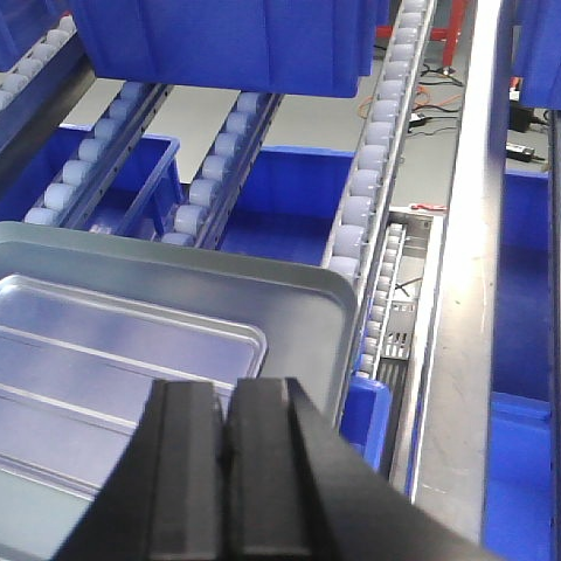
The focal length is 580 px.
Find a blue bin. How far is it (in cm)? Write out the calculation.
Pixel: (258, 46)
Edge pixels: (87, 48), (372, 48)
Size in the image = 372 − 87 = 285 px
Physical size ≈ 31.6 cm
Depth = focal length × physical size ÷ size in the image = 580 × 31.6 ÷ 285 = 64.3 cm
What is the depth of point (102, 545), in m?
0.068
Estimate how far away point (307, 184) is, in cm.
109.7
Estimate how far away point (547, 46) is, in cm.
50.5
